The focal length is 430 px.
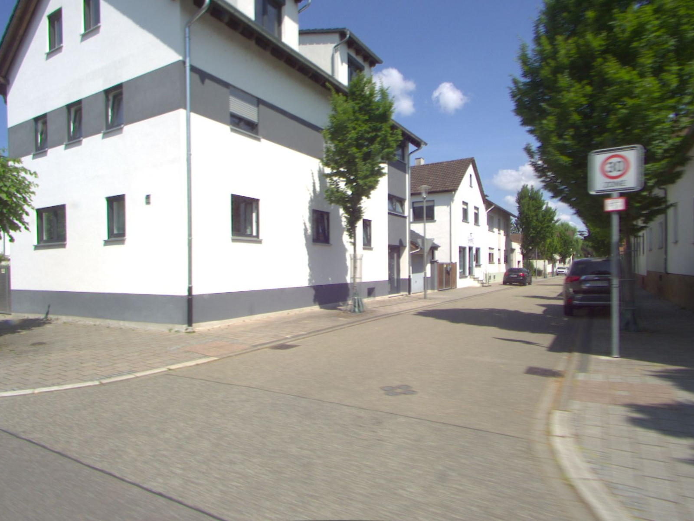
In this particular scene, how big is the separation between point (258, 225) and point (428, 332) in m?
5.79

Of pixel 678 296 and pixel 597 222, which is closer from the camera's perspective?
pixel 597 222

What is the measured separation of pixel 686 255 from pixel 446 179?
61.3 ft

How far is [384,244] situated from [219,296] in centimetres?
1005

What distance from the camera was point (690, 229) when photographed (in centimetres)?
1294

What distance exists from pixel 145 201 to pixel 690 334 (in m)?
12.5

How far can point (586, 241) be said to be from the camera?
31.8m

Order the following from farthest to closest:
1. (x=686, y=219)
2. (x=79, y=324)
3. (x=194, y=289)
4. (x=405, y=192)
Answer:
(x=405, y=192) > (x=686, y=219) > (x=79, y=324) > (x=194, y=289)

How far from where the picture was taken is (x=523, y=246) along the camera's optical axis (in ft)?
144

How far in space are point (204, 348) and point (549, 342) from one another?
269 inches

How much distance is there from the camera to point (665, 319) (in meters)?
11.4

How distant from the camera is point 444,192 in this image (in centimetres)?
2965

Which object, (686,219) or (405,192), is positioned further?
(405,192)

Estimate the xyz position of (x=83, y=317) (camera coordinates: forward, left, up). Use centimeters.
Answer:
(1228, 774, -159)

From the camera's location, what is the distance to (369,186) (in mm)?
12430

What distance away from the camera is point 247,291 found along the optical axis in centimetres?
1186

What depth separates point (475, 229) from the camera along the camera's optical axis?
3382 centimetres

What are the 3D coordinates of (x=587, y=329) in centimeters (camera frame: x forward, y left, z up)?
(1006, -563, -155)

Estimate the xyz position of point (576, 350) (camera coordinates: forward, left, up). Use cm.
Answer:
(782, -417, -157)

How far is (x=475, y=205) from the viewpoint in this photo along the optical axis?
33.9m

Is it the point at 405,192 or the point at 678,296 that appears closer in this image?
the point at 678,296

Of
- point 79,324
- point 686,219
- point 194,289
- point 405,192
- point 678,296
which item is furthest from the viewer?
point 405,192

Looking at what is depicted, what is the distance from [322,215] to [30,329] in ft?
30.9
